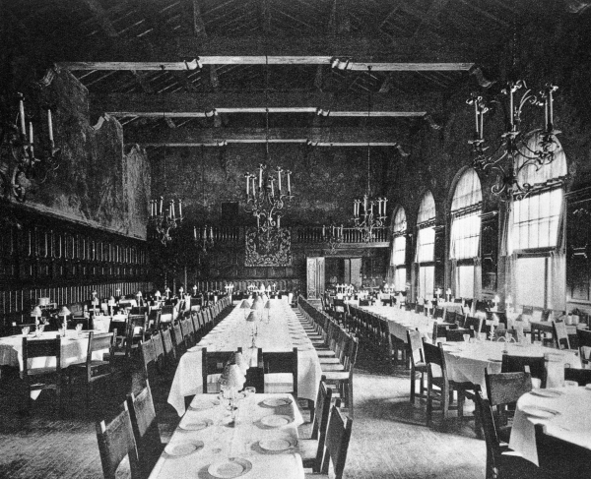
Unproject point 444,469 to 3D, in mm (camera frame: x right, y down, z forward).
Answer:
(1182, 1826, 3902)

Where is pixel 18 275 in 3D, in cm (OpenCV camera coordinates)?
(-473, 62, 840)

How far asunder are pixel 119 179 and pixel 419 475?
1332 cm

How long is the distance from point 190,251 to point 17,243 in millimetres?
10042

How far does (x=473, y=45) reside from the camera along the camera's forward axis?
9.27 meters

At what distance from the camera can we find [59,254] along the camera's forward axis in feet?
33.4

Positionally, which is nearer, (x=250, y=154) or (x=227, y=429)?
(x=227, y=429)

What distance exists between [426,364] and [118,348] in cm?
450

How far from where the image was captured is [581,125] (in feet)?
23.6

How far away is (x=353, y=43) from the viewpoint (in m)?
9.22

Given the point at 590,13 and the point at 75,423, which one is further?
the point at 590,13

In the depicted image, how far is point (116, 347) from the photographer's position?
284 inches

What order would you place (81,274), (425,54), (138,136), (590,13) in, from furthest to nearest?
(138,136), (81,274), (425,54), (590,13)

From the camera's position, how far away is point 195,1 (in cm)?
875

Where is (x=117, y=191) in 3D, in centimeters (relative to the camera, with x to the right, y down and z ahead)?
(-529, -144, 1466)

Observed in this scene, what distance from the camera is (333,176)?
19.9m

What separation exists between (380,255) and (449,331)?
44.1 feet

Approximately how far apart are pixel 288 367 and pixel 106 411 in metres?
2.30

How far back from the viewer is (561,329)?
19.9 ft

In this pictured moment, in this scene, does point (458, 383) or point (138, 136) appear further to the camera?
point (138, 136)

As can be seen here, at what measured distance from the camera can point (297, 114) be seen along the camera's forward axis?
18688 millimetres

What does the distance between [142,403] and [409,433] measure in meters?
2.94

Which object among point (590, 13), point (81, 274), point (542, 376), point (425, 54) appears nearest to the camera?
point (542, 376)
